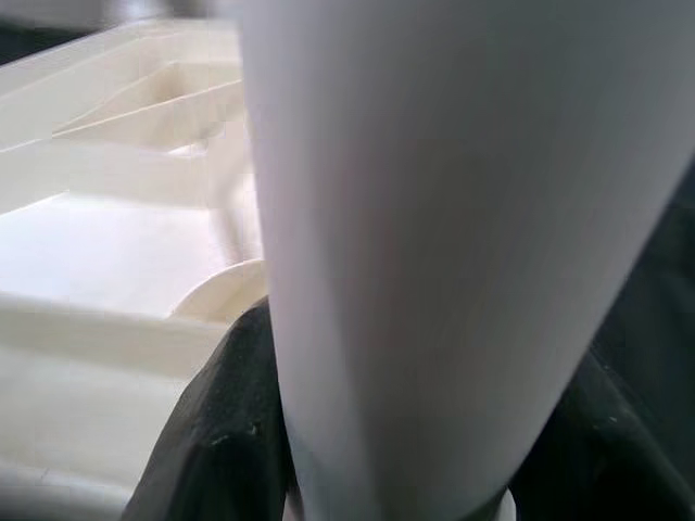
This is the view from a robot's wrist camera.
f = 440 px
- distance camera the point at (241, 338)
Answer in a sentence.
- The point at (241, 338) sits 6.5 centimetres from the camera.
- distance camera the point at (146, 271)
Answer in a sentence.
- The point at (146, 271) sits 18.8 centimetres from the camera.
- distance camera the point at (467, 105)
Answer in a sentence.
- The point at (467, 105) sits 4.7 centimetres from the camera.
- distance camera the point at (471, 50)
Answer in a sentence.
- The point at (471, 50) sits 4.5 centimetres from the camera.
